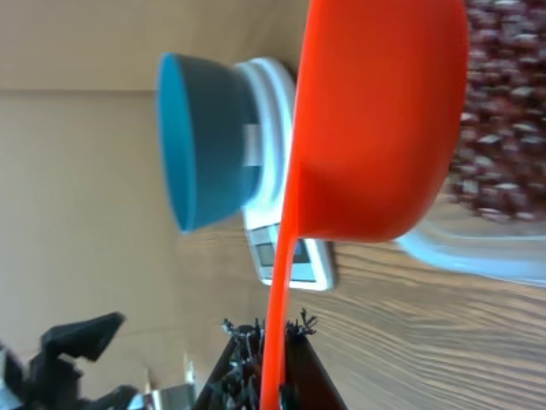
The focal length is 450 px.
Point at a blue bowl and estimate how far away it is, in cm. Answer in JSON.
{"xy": [206, 107], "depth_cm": 34.5}
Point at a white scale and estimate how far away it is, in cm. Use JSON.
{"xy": [270, 135], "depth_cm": 36.7}
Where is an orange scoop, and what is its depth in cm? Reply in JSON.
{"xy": [383, 67], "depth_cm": 8.5}
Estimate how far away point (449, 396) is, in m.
0.25
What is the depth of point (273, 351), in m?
0.07
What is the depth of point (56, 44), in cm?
81.9
